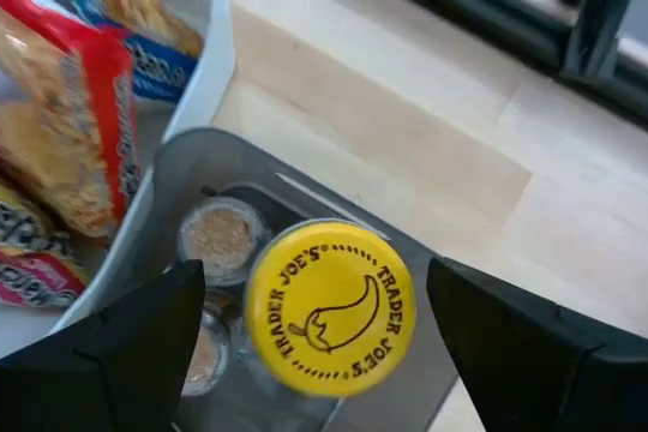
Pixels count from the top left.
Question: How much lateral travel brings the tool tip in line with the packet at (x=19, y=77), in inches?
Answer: Left 3.7 inches.

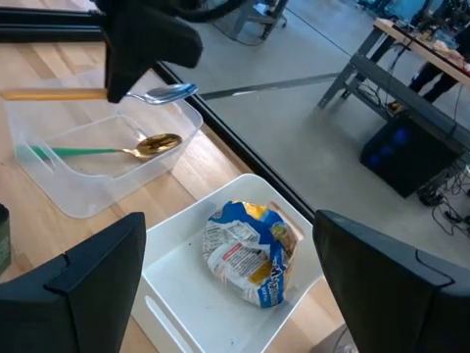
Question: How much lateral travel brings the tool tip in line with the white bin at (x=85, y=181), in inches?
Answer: Left 4.8 inches.

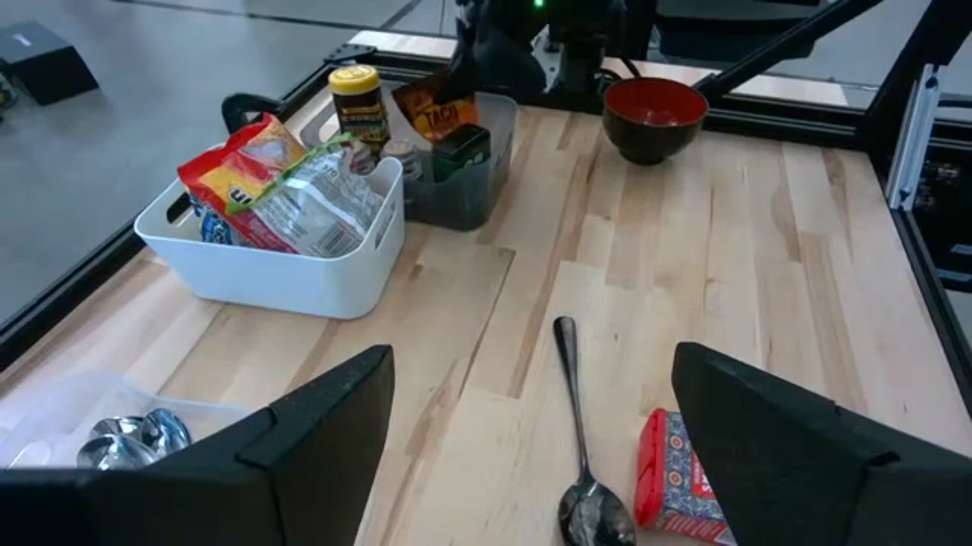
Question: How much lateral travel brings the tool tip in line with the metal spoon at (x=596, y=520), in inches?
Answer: Right 2.1 inches.

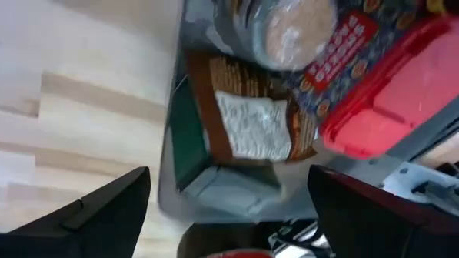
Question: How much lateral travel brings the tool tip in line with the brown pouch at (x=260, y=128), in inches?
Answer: Right 0.8 inches.

